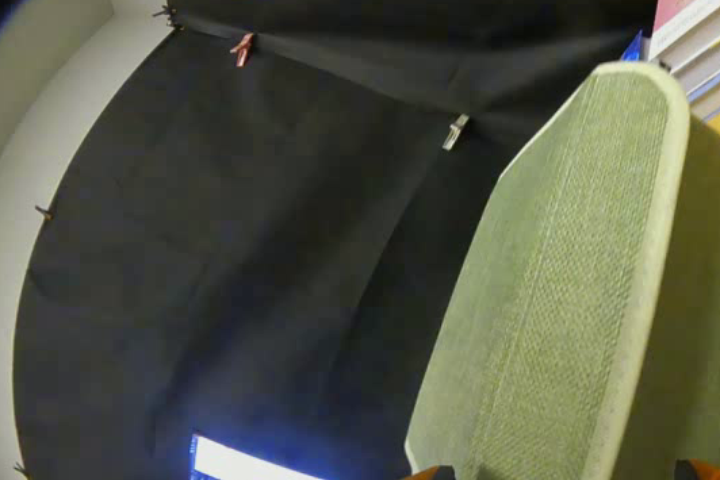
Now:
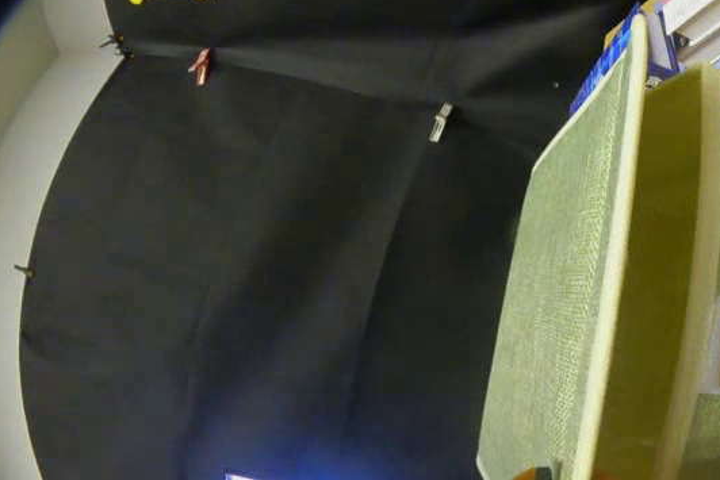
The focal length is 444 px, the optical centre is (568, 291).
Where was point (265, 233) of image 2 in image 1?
[275, 214]
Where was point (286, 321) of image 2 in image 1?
[279, 299]
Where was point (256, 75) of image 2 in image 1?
[292, 64]
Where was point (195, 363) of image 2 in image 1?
[188, 326]
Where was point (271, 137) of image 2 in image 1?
[295, 125]
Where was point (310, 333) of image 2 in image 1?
[300, 314]
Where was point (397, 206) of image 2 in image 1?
[402, 205]
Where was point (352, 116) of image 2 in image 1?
[374, 115]
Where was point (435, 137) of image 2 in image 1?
[448, 145]
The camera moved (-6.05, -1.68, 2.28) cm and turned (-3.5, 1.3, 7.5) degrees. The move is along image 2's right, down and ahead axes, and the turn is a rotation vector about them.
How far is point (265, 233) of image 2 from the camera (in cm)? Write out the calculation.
Match in image 1: (275, 214)
Lens distortion: too large to triangulate
Estimated depth ≈ 83.8 cm
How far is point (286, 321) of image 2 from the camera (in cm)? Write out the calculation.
Match in image 1: (279, 299)
Lens distortion: too large to triangulate
Estimated depth ≈ 84.8 cm
